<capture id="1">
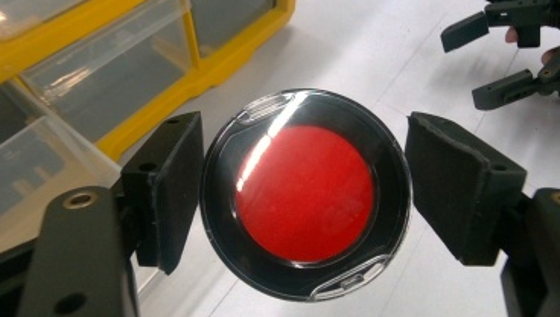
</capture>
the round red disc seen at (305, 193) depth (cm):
8.8
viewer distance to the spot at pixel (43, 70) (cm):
18.2
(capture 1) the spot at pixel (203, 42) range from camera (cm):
29.1
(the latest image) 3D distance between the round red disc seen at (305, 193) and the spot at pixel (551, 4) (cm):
31.1
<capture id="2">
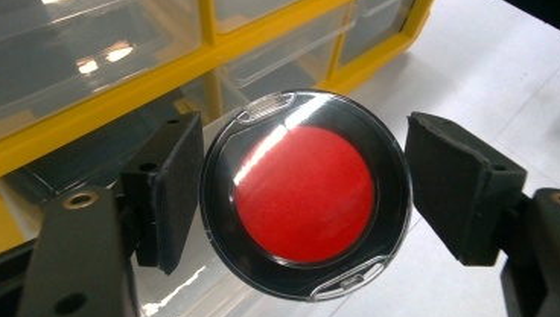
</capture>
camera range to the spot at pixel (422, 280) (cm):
24.1
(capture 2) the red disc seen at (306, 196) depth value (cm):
8.8
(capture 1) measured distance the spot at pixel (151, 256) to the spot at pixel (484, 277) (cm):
25.1
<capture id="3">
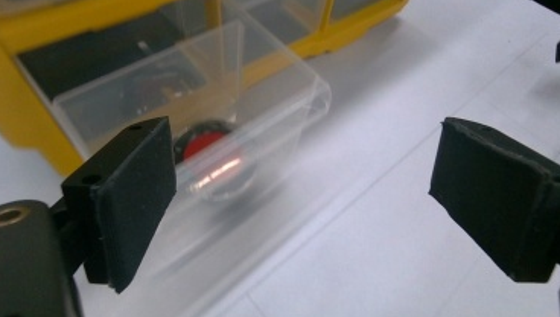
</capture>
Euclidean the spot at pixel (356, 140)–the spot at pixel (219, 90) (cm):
12.7
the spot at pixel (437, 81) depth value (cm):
34.9
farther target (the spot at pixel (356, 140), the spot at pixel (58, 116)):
spot at pixel (356, 140)
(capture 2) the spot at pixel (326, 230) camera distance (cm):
8.6
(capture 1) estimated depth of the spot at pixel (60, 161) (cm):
19.3
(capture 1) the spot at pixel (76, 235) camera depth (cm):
6.2
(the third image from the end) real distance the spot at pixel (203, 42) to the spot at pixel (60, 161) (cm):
15.5
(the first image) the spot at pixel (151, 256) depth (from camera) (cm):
7.9
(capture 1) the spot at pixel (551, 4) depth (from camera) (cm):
26.8
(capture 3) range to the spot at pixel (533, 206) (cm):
6.8
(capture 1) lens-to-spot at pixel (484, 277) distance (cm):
23.9
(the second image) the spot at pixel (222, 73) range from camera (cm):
19.5
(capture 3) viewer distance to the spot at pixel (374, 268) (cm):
22.8
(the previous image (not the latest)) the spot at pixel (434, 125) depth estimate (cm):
9.8
